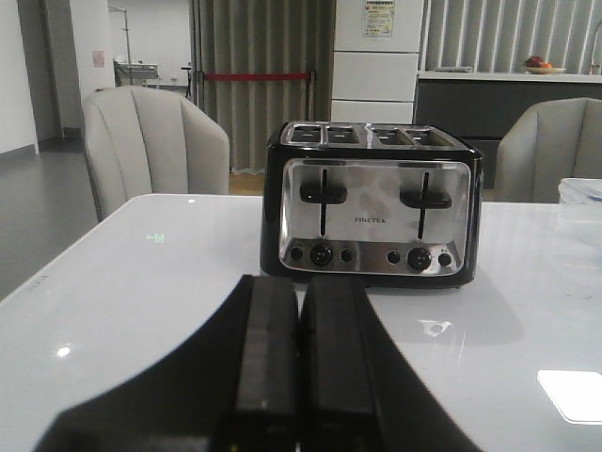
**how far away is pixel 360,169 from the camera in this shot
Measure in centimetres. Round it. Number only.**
52

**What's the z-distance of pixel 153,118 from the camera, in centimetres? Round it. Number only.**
156

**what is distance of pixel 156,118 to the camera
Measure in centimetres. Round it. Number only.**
156

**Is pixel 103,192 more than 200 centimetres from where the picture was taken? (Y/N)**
N

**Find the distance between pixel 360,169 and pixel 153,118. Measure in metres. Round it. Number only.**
1.21

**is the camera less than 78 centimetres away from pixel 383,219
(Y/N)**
Y

